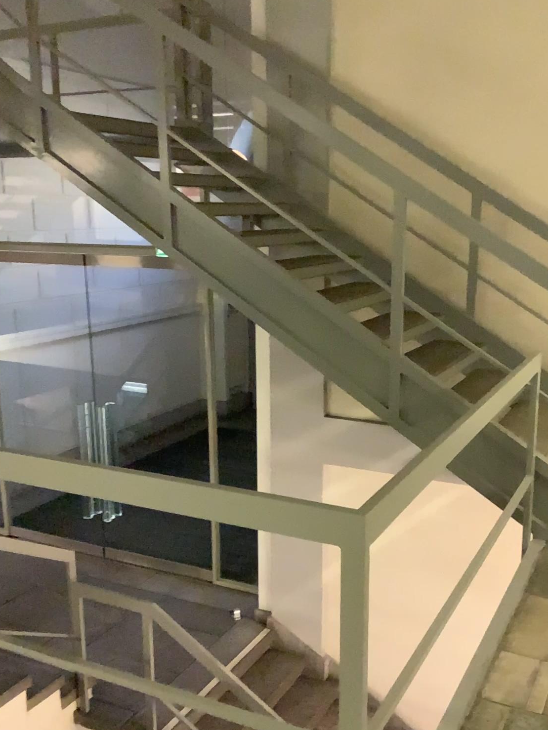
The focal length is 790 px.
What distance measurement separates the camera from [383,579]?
2427mm

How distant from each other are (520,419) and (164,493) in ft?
6.96

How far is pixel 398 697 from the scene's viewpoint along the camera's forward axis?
77.9 inches

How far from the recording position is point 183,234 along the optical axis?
418 cm

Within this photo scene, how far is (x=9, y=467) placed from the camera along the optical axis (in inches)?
83.1

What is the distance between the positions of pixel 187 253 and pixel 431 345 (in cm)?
147

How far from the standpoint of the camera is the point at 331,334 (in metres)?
3.94

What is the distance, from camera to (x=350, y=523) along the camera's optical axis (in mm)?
1616

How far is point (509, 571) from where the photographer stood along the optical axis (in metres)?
2.82

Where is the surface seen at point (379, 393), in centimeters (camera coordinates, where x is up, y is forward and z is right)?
(-14, 388, 52)

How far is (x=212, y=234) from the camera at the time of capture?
416cm

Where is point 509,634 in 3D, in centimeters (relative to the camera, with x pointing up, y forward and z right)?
(-96, 275, 84)

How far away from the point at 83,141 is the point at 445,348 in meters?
2.34

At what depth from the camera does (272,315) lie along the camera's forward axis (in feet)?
13.4

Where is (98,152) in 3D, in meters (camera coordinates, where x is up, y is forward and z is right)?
(1.17, 4.40, -0.97)

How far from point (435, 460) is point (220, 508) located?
1.91ft
